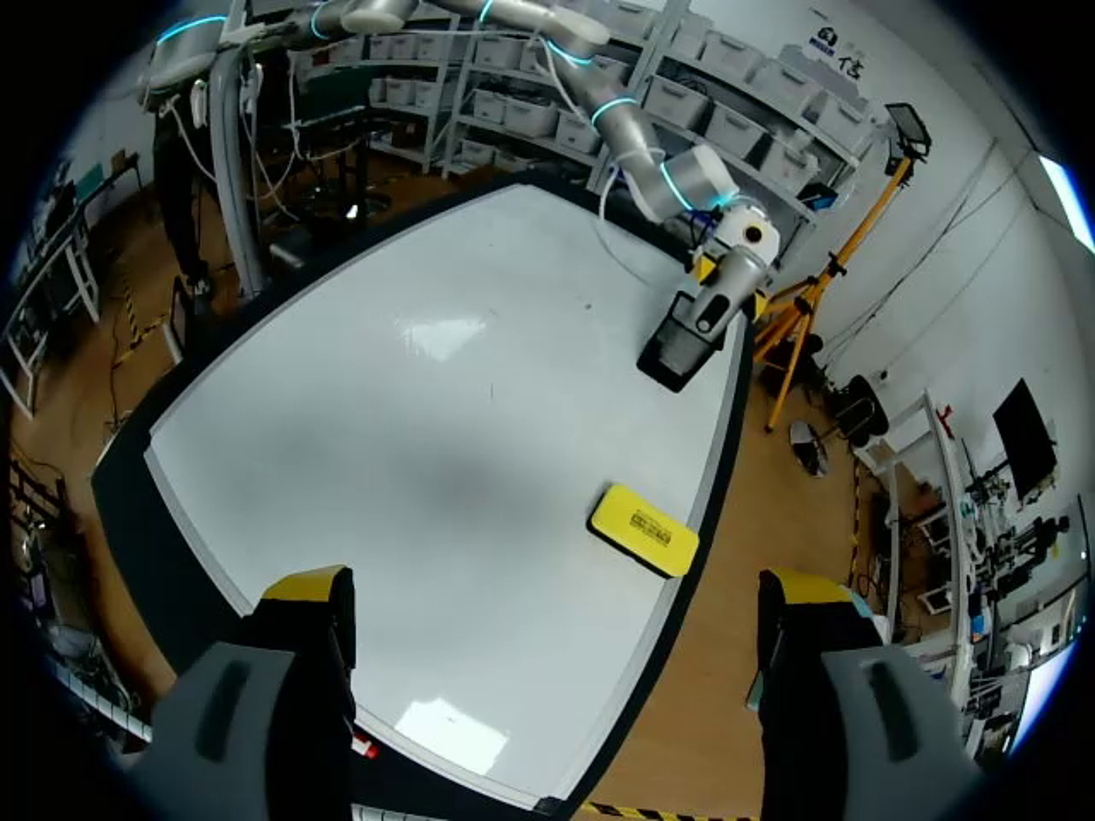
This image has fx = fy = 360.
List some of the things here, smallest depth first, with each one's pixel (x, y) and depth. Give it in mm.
- yellow whiteboard eraser: [623, 519]; 322 mm
- white workbench: [442, 418]; 354 mm
- white storage bin: [791, 168]; 1185 mm
- yellow tripod: [793, 310]; 1587 mm
- white storage bin: [572, 132]; 1616 mm
- white storage bin: [526, 118]; 1619 mm
- white storage bin: [473, 153]; 1998 mm

